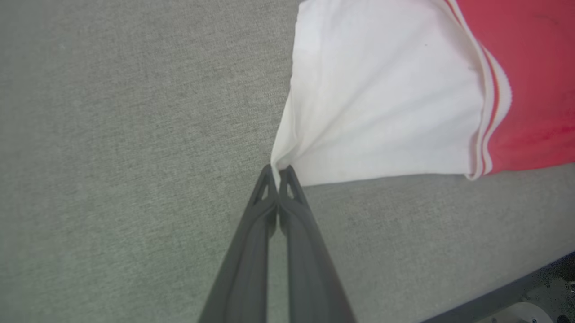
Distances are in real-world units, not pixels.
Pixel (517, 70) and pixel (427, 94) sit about 6.8 centimetres from each other.
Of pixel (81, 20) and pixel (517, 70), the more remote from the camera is pixel (81, 20).
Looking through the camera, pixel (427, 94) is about 13.1 centimetres away.
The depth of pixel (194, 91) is 13.8 centimetres.
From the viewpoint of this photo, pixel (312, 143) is 12.6 centimetres away.
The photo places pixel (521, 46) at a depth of 13.7 centimetres.
